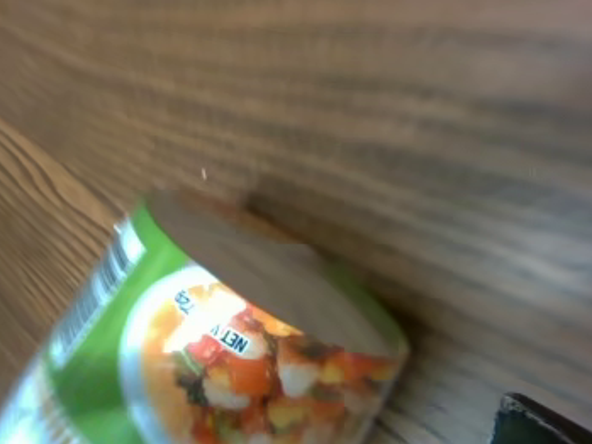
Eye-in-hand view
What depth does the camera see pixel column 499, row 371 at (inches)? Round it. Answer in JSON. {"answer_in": 5}
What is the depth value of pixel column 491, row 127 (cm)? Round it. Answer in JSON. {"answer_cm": 14}
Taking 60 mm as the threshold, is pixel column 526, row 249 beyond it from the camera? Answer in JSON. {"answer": true}
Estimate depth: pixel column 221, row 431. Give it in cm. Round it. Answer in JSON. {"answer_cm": 10}
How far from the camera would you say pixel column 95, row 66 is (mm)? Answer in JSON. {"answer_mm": 214}
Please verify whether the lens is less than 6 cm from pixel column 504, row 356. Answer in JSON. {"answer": false}
